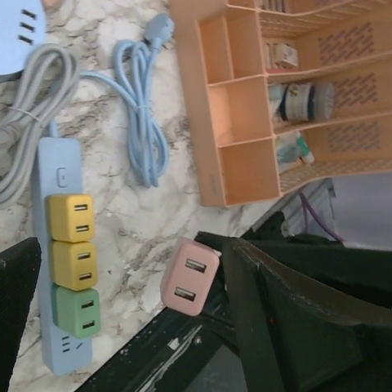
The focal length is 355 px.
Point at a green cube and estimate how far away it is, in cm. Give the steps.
Location: (76, 310)
Endpoints: (76, 291), (76, 337)
Size in the image = 337 - 291 = 46 px
True size ≈ 3.9 cm
Depth = focal length × true size / size in the image = 355 × 3.9 / 46 = 30.1 cm
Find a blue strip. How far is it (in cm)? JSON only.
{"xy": [61, 166], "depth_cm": 33.9}
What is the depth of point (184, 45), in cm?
46.1
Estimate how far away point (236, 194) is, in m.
0.52
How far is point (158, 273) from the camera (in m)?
0.46
